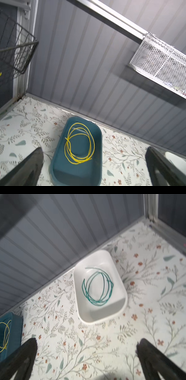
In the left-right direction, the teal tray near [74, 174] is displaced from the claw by 66 mm to the left.
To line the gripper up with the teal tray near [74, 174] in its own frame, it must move 304 mm down.
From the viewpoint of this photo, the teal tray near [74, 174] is 358 mm away.
